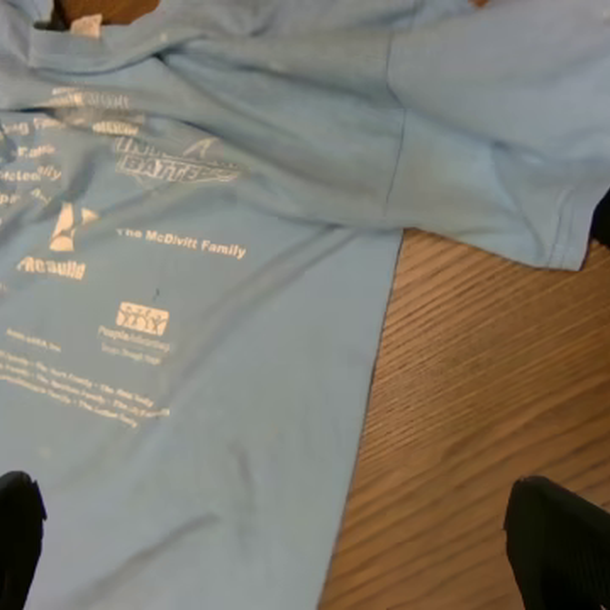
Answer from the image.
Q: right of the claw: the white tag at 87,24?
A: no
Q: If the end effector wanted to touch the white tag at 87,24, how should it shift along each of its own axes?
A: 14.6 centimetres left, 9.1 centimetres up, 39.9 centimetres forward
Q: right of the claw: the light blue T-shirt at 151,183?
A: no
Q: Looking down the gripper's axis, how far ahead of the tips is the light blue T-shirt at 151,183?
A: 32.3 centimetres
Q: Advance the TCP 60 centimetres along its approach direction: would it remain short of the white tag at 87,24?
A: no
